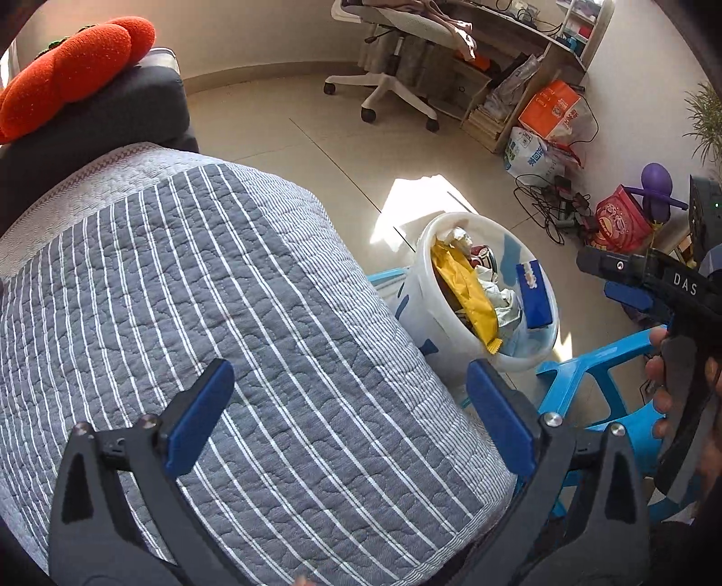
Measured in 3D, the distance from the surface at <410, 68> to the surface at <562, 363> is 155.7 centimeters.
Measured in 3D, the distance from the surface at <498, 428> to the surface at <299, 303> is 19.0 centimeters.
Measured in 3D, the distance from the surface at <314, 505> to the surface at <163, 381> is 15.3 centimeters.
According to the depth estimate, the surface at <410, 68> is 117.5 centimeters from the camera.
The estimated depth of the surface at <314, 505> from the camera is 15.6 centimeters.
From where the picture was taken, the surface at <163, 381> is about 17.9 centimeters away.
